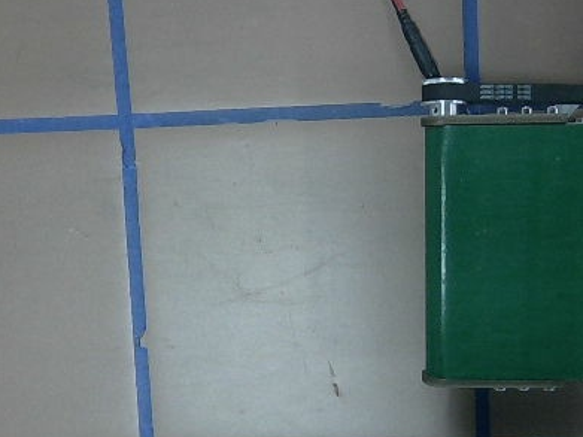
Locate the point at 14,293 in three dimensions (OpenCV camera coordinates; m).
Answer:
(-0.197, 0.054, 0.513)

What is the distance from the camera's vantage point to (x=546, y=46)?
0.45 m

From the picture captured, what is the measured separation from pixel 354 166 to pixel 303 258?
7.3 cm

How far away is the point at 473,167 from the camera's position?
1.284 ft

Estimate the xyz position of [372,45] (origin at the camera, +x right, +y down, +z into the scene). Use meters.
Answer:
(0.054, -0.116, 0.464)

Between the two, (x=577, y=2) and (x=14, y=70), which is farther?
(x=14, y=70)

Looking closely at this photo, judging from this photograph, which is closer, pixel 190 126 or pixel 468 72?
pixel 468 72

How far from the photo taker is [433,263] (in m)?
0.40

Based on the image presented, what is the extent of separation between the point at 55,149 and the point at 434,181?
0.881 ft

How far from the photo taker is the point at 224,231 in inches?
19.24

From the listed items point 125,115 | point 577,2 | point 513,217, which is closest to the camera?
point 513,217

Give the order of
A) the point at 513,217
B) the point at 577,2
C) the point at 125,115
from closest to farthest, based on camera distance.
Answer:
1. the point at 513,217
2. the point at 577,2
3. the point at 125,115

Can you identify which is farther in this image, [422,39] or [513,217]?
[422,39]

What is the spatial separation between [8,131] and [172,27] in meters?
0.14

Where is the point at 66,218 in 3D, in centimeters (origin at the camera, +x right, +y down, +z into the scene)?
(-15.8, 0.0, 50.3)

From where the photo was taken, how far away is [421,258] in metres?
0.47

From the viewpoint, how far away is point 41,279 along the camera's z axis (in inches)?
20.07

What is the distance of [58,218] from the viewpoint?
50.4 cm

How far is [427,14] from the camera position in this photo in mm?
458

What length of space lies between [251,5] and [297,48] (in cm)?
4.2

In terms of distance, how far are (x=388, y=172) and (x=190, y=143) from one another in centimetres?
13.8

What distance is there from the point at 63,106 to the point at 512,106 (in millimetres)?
303

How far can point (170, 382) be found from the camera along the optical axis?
0.50 meters
